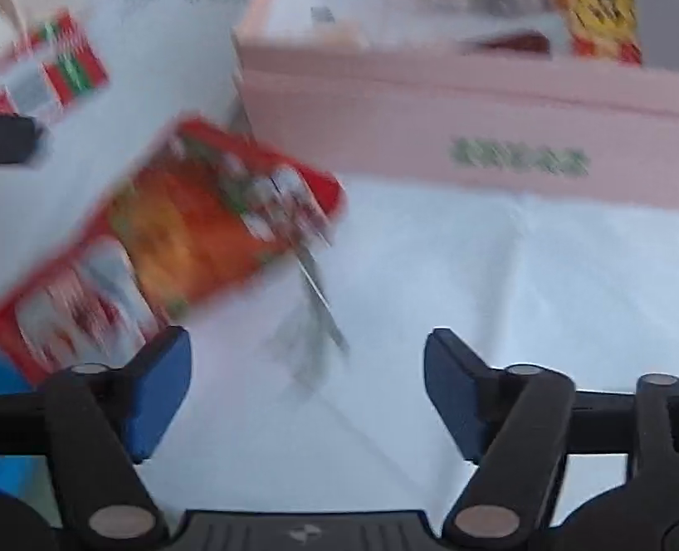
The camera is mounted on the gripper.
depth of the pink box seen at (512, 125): 0.19m
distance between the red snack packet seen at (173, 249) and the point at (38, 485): 0.10m
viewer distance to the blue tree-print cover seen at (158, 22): not in this picture
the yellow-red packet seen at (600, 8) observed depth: 0.23m
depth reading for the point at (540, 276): 0.21m
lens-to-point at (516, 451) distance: 0.07m
